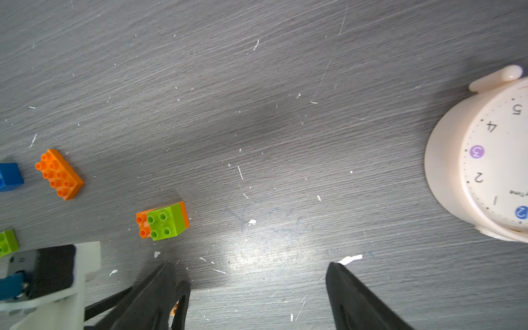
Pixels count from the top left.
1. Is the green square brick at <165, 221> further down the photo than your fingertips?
No.
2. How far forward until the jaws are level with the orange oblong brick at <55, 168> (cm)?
16
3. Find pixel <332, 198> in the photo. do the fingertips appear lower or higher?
Lower.
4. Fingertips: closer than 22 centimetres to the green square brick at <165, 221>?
Yes.
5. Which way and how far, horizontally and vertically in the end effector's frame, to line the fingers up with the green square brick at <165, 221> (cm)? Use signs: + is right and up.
[-10, -6]
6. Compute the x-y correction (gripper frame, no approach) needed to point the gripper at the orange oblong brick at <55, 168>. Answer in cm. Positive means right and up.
[-28, -3]
